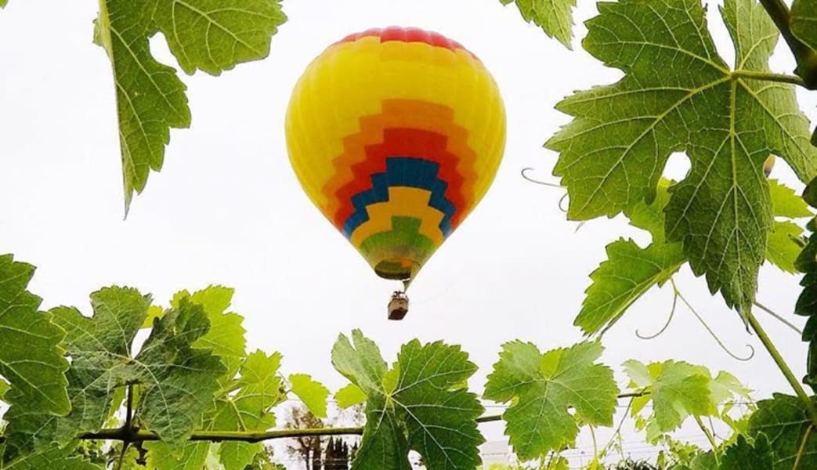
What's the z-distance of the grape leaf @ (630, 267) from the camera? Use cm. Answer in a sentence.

I'd say 88.9 centimeters.

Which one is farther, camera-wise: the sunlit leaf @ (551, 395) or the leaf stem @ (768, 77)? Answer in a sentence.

The sunlit leaf is further away.

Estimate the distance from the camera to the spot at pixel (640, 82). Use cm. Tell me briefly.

Approximately 72.5 centimeters.

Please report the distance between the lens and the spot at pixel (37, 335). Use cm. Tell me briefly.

Roughly 64.0 centimeters.

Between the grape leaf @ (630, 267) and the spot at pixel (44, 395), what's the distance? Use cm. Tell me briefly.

Approximately 44.2 centimeters.

